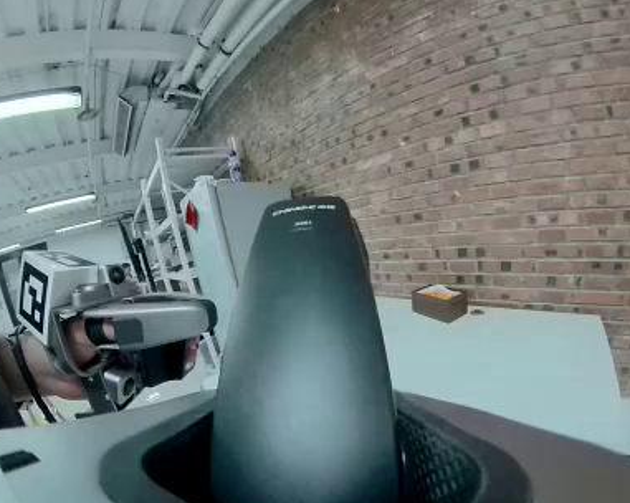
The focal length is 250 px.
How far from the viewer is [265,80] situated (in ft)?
5.290

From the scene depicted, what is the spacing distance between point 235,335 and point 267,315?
0.014m

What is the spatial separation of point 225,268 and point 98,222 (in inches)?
180.50

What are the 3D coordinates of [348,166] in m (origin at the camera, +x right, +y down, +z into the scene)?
(0.177, -0.461, 1.317)

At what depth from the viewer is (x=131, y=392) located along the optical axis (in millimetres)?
189

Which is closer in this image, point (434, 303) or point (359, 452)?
point (359, 452)

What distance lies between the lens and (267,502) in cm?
5.4

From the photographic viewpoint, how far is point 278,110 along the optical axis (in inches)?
62.47

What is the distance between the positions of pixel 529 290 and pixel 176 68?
2.646 metres

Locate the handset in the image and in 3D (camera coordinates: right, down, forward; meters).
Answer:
(296, 354), at (-0.006, 0.035, 0.081)

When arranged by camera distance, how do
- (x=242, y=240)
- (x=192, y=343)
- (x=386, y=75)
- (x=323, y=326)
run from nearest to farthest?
(x=323, y=326)
(x=192, y=343)
(x=386, y=75)
(x=242, y=240)

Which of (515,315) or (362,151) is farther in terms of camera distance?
(362,151)

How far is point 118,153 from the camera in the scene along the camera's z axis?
2599mm

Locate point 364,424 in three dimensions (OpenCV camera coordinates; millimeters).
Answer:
(17, 57, 71)

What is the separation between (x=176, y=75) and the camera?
1635 mm

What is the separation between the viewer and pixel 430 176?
1.023 m

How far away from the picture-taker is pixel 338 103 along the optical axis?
1.260m

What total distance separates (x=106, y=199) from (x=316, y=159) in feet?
15.359
